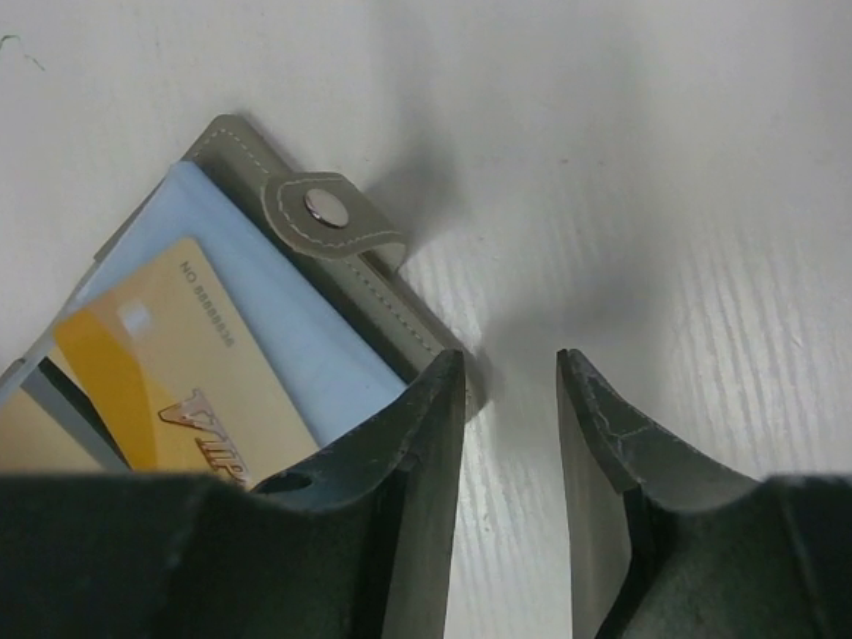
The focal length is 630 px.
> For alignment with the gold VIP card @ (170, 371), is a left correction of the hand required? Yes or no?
yes
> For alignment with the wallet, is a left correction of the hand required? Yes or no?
yes
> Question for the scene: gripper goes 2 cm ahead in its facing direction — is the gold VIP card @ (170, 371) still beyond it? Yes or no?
no
